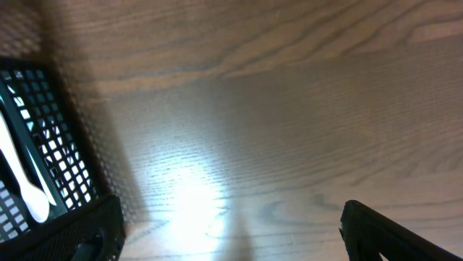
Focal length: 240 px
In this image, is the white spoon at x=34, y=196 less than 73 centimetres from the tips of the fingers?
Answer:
yes
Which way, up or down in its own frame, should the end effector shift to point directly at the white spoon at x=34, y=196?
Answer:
down
